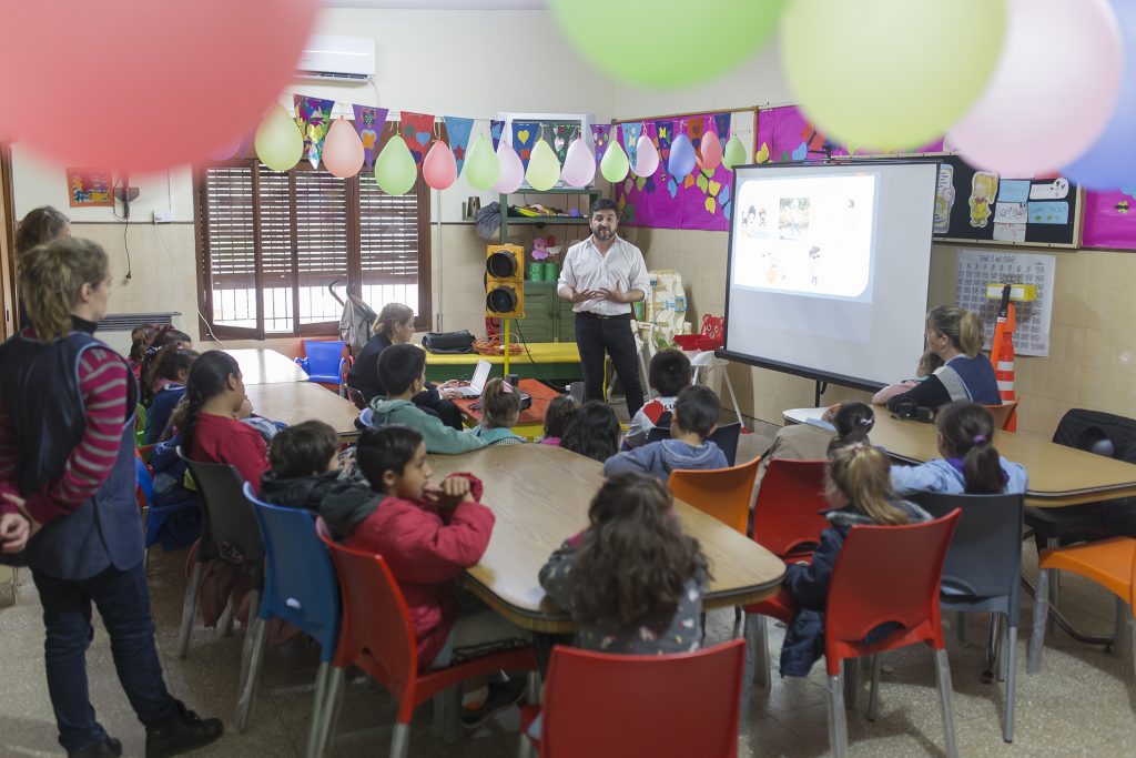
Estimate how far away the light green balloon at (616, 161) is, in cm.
645.3
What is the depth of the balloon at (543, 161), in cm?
585.5
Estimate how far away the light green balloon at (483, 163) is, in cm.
564.1
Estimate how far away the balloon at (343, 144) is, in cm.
542.6
